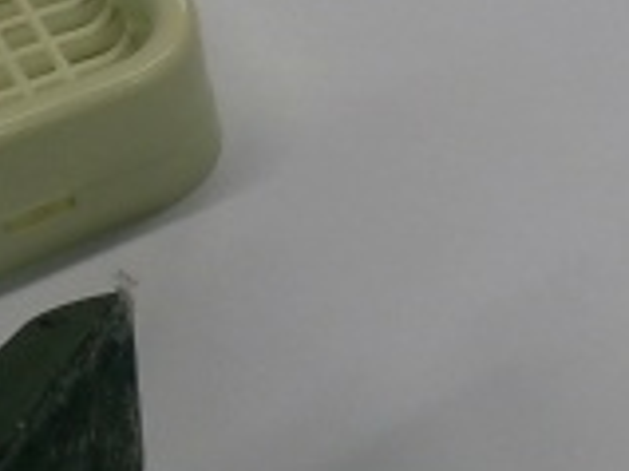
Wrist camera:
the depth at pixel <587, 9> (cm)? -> 21.4 cm
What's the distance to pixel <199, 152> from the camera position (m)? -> 0.173 m
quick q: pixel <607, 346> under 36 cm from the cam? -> Yes
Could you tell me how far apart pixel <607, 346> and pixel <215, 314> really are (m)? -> 0.073 m
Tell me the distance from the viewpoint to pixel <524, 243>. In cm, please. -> 17.1 cm
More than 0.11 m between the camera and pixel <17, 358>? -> No
